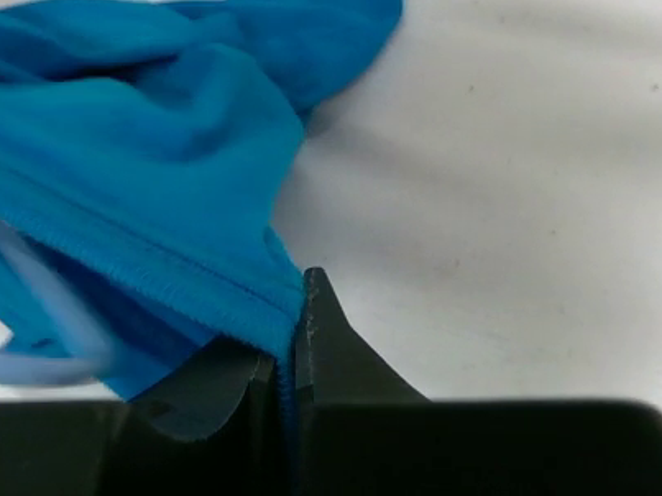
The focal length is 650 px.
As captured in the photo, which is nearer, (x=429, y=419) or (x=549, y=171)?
(x=429, y=419)

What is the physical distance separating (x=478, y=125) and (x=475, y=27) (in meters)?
0.059

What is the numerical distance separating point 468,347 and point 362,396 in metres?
0.226

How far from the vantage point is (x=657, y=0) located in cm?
32.1

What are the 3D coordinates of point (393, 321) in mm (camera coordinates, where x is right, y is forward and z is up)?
(29, 308, -34)

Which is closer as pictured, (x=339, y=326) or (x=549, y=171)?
(x=339, y=326)

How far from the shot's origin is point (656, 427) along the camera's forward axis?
0.113 feet

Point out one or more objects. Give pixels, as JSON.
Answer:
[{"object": "t-shirt", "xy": [91, 145]}]

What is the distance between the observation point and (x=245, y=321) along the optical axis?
10.9 cm

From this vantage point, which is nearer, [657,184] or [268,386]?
[268,386]

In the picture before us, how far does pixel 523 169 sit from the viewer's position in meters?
0.313

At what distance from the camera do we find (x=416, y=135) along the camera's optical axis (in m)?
0.332

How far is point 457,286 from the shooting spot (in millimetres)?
305

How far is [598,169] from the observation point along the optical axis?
0.999 feet

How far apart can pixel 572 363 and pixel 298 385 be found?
0.751ft

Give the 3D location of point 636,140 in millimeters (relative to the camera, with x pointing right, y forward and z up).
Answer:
(144, 304, 51)

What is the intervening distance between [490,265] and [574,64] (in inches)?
4.44

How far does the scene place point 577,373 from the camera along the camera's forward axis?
11.10 inches
